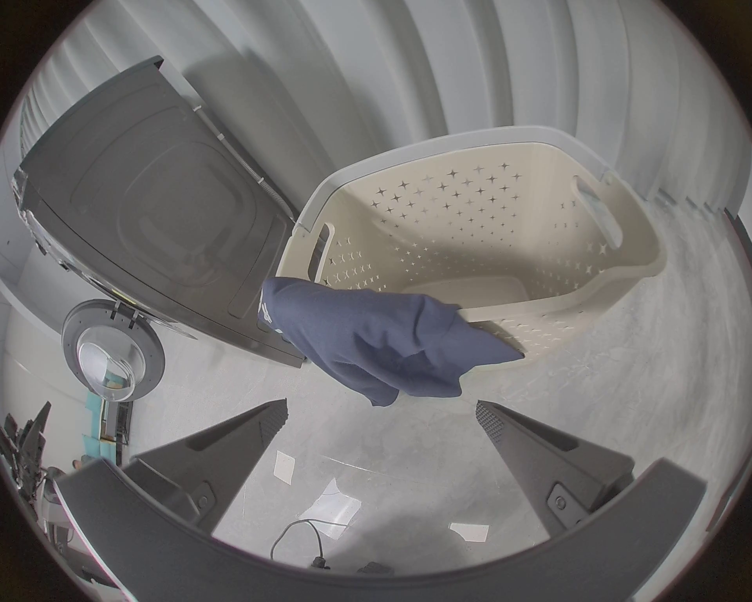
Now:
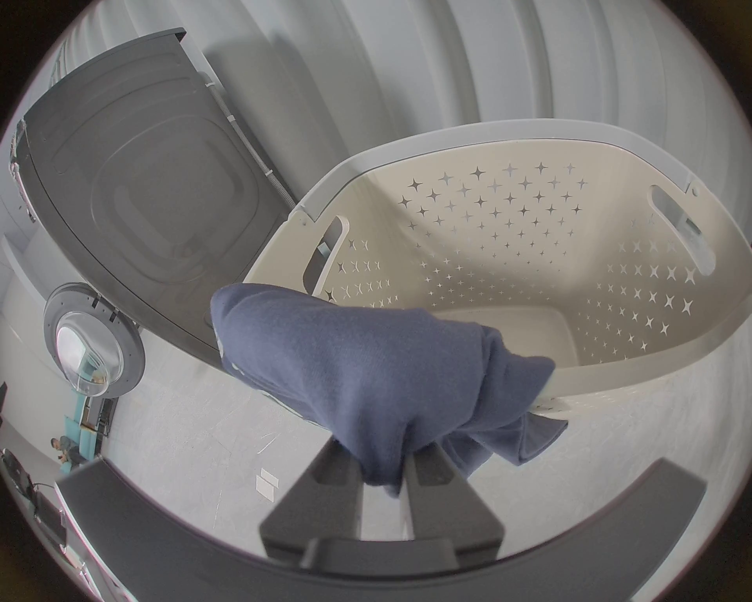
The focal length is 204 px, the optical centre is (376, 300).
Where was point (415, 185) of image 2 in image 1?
[381, 191]
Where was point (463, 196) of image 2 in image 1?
[419, 196]
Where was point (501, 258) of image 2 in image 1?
[458, 239]
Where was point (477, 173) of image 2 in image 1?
[428, 179]
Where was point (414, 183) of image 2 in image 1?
[380, 190]
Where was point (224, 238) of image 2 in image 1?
[233, 243]
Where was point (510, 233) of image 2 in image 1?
[462, 220]
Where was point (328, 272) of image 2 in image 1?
[323, 266]
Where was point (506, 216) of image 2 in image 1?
[456, 207]
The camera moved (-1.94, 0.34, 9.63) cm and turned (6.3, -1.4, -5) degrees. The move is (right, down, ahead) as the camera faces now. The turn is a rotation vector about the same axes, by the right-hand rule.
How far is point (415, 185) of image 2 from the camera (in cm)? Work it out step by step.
Same point in image 1: (381, 191)
Lens distortion: too large to triangulate
Depth by eye: about 24.0 cm
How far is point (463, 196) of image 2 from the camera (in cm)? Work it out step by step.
Same point in image 1: (419, 196)
Lens distortion: too large to triangulate
Depth by eye: about 23.7 cm
